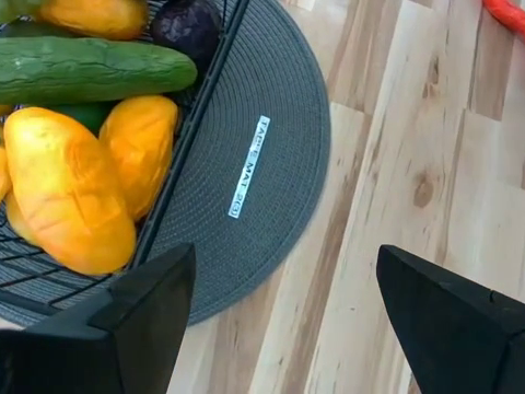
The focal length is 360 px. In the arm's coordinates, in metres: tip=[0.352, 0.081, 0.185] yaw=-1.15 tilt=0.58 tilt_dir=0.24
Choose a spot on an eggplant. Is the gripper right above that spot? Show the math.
Eggplant: pixel (187, 22)
Where the gripper would land: (247, 273)
Offset right in the picture ≈ -0.051 m
Offset up in the picture ≈ 0.184 m
Picture right, in the arm's axes = (cos(yaw), sin(yaw)) = (cos(-1.15), sin(-1.15)) = (0.408, -0.913)
Picture up, in the arm's axes = (-sin(yaw), cos(yaw)) = (0.913, 0.408)
Move = offset right × picture right + offset up × picture up = -0.051 × (0.408, -0.913) + 0.184 × (0.913, 0.408) = (0.147, 0.122) m
Goal = tip + move = (0.352, 0.081) + (0.147, 0.122) = (0.499, 0.203) m
Length of the move = √(0.147² + 0.122²) = 0.191 m
Lined up (within 0.02 m)? 0.191 ≥ 0.02, so no
